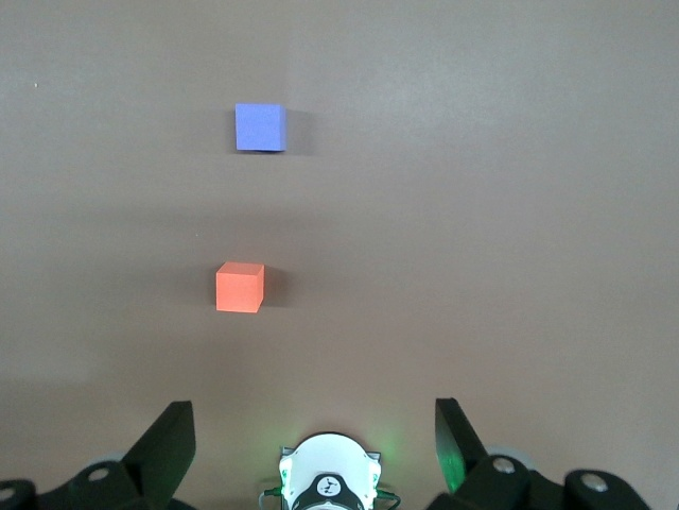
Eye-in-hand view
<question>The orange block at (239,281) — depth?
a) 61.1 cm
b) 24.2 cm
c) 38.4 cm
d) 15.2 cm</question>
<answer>a</answer>
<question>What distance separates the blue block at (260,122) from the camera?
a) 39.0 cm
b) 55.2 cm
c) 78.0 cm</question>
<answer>b</answer>
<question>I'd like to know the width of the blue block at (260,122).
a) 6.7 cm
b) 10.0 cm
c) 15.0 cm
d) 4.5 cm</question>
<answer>a</answer>
